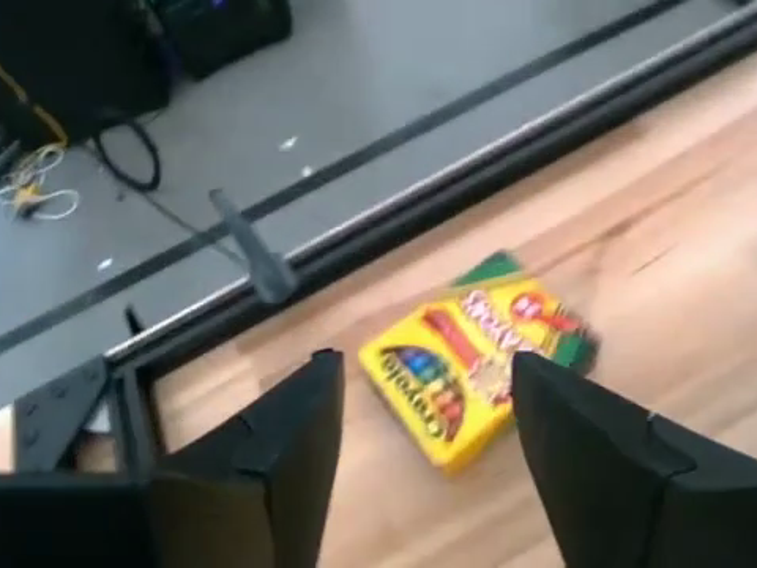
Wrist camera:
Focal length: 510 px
(1) Measured only along the gripper's pointing direction, how far away from the fingertips is the yellow crayon box @ <434, 362>?
Solution: 13.1 cm forward.
(2) Identify whether the yellow crayon box @ <434, 362> is left or right of the gripper in the image.
Solution: Easy: right.
